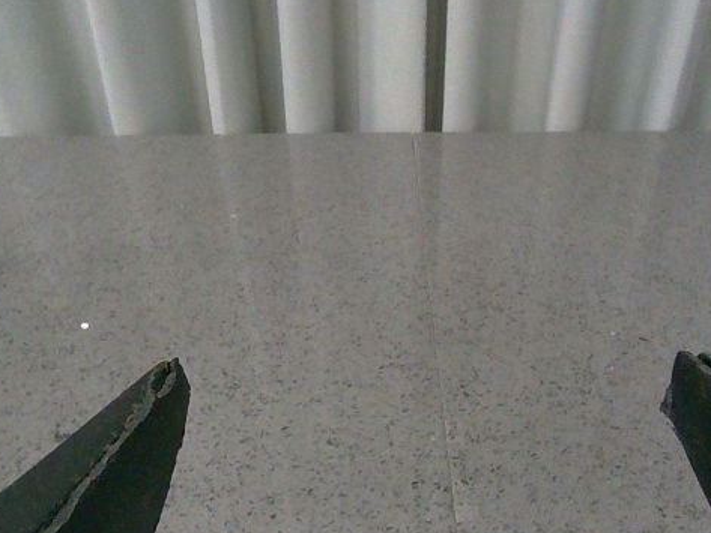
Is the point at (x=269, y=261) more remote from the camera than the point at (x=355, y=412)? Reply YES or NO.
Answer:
YES.
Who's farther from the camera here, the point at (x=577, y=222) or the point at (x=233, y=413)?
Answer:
The point at (x=577, y=222).
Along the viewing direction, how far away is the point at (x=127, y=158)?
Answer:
0.605 m.
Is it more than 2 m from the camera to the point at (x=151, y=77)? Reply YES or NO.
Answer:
NO.
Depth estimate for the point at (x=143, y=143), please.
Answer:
0.635 m.
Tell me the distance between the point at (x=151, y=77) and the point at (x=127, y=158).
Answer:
0.107 m.
